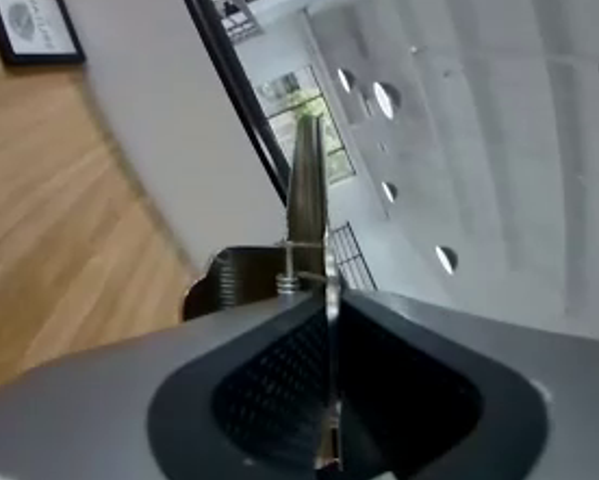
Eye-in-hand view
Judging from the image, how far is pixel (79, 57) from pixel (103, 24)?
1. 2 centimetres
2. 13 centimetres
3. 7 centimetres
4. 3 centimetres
2
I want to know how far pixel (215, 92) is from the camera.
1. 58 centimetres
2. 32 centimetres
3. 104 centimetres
1
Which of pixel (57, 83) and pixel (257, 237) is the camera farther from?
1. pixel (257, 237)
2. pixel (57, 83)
1
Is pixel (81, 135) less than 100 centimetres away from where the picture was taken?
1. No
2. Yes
2
